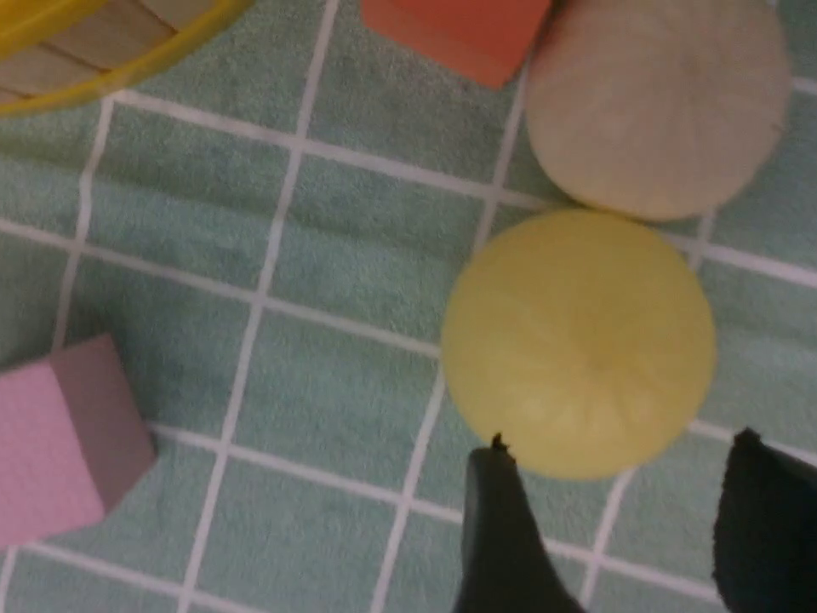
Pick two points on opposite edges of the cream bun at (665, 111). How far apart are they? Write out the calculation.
True span ≈ 4.9 cm
Edges: (524, 111), (786, 111)
Span in pixels = 786 − 524 = 262 px
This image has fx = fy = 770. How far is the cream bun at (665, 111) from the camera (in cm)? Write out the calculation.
Depth = focal length × true span / span in pixels = 770 × 4.9 / 262 = 14.4 cm
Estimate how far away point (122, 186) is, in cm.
19.3
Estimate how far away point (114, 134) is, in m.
0.19
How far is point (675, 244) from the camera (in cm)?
17.8
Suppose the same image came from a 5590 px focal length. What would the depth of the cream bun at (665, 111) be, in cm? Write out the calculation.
Depth = focal length × true span / span in pixels = 5590 × 4.9 / 262 = 104.5 cm
